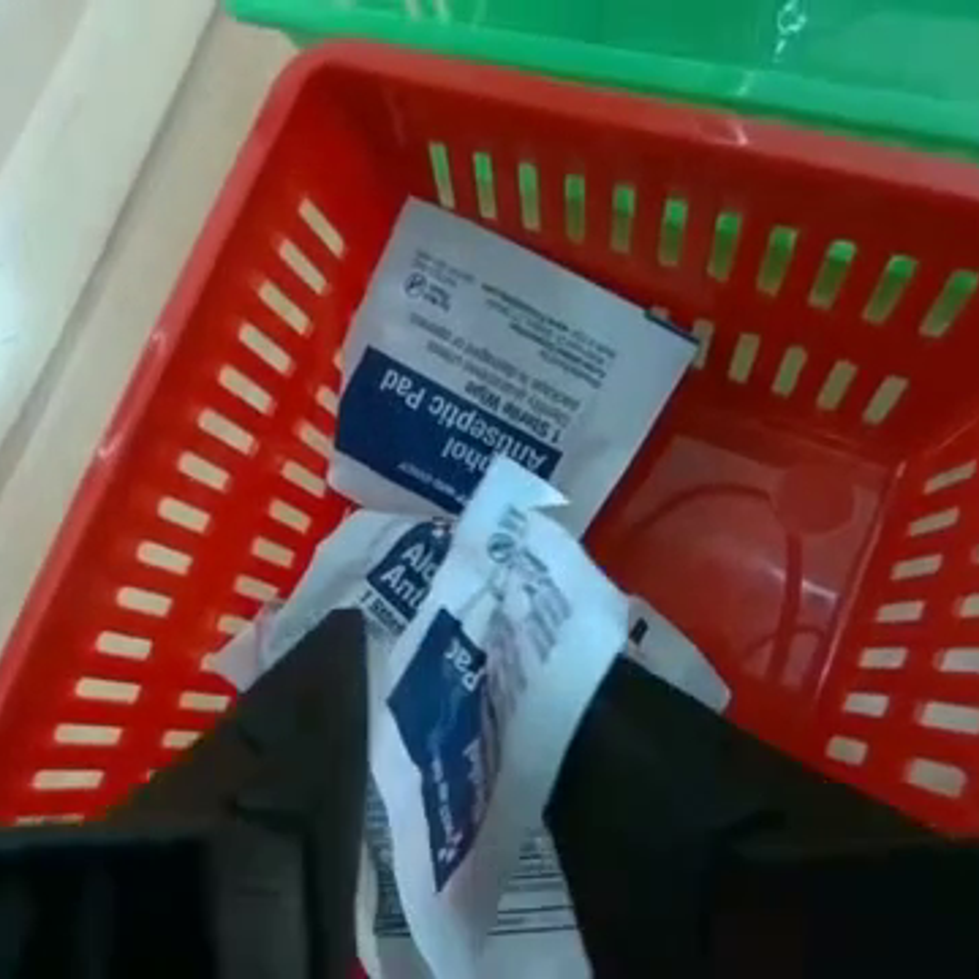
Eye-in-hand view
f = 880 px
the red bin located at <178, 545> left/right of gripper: left
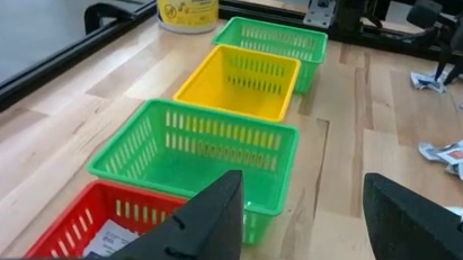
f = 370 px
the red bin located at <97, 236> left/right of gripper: left
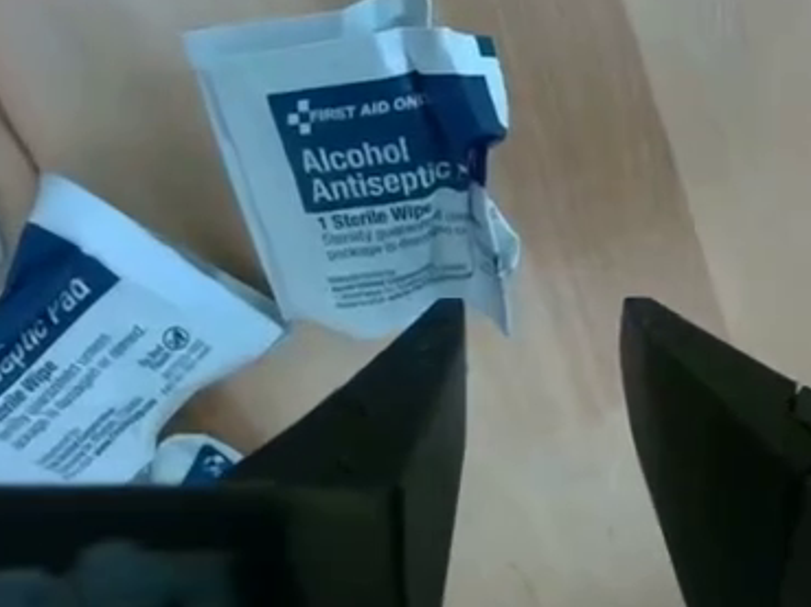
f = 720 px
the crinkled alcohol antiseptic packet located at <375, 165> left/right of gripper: left
